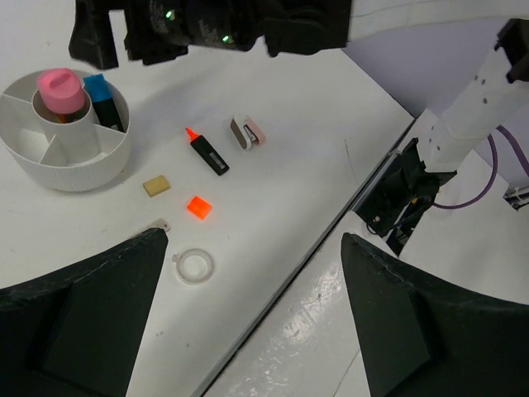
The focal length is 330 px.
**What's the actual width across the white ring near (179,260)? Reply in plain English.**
To grasp the white ring near (179,260), the gripper must open about 2.1 inches.

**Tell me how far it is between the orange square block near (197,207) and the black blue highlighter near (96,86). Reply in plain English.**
The actual distance between the orange square block near (197,207) and the black blue highlighter near (96,86) is close to 8.4 inches.

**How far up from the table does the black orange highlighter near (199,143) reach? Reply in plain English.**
In this pose, the height of the black orange highlighter near (199,143) is 0.7 inches.

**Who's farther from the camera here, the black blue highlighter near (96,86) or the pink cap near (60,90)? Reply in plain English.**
Between the black blue highlighter near (96,86) and the pink cap near (60,90), the one lying at greater depth is the black blue highlighter.

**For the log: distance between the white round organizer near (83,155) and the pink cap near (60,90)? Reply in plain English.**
Measured point to point, the white round organizer near (83,155) and the pink cap near (60,90) are 4.3 inches apart.

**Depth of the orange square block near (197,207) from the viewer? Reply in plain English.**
The estimated depth of the orange square block near (197,207) from the camera is 19.8 inches.

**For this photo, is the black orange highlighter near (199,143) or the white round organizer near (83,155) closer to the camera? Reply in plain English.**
Between the black orange highlighter near (199,143) and the white round organizer near (83,155), the one more in the foreground is the white round organizer.

